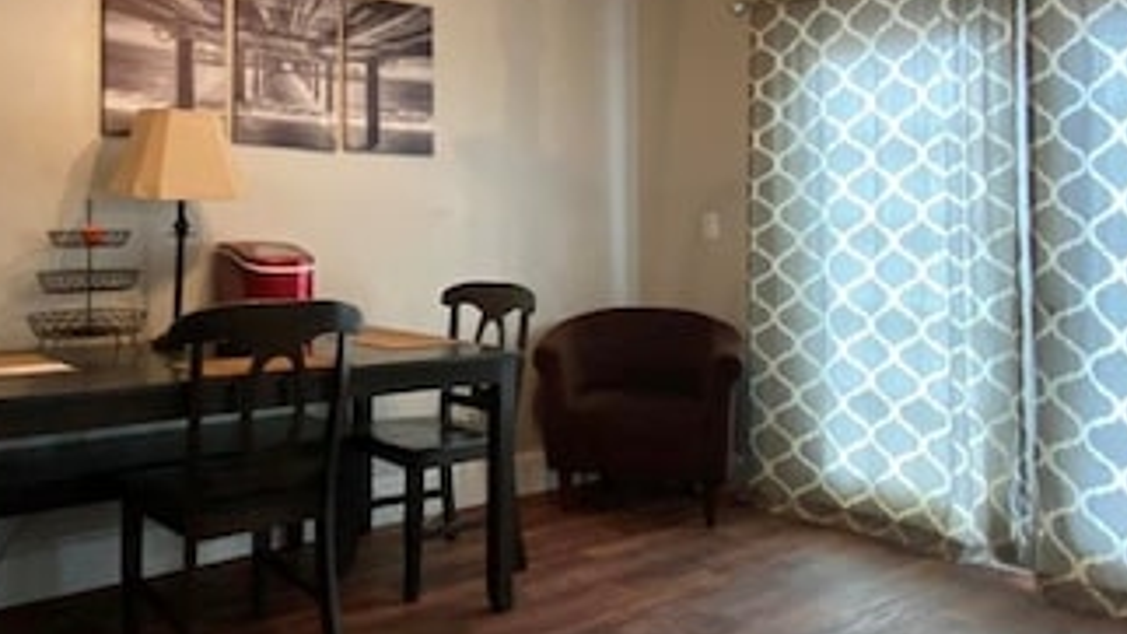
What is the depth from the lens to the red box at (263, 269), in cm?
286.1
